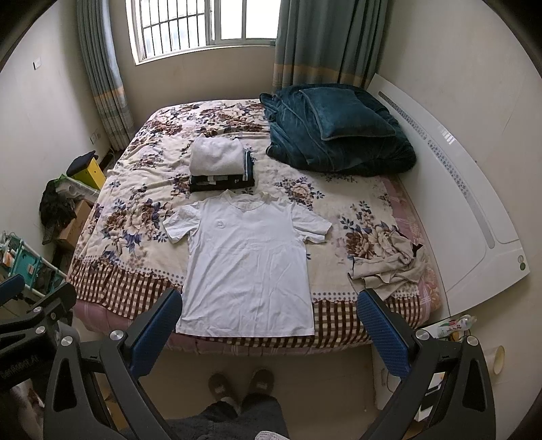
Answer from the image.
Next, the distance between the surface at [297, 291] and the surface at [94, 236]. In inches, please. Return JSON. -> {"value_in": 35.6}
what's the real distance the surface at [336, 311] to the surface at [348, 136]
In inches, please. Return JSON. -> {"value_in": 29.9}
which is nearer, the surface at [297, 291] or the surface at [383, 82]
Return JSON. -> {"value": "surface at [297, 291]"}
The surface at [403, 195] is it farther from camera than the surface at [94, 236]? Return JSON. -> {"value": true}
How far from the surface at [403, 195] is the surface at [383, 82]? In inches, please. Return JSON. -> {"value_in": 38.8}
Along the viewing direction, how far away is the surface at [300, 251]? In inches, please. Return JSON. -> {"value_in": 28.4}
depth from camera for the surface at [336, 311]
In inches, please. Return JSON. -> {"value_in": 22.9}
